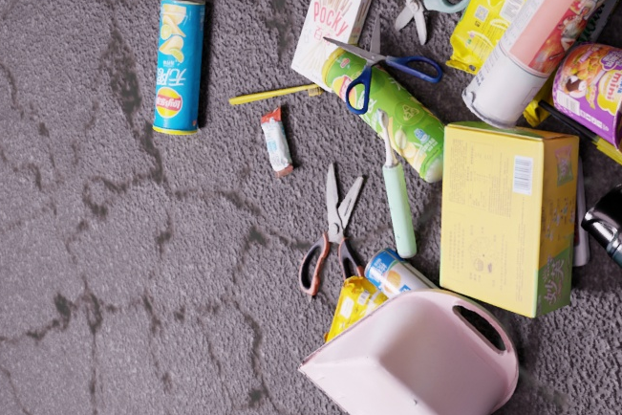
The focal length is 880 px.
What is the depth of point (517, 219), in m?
1.012
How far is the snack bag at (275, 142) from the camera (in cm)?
131.4
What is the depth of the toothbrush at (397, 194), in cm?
113.3
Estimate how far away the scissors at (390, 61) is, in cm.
113.6
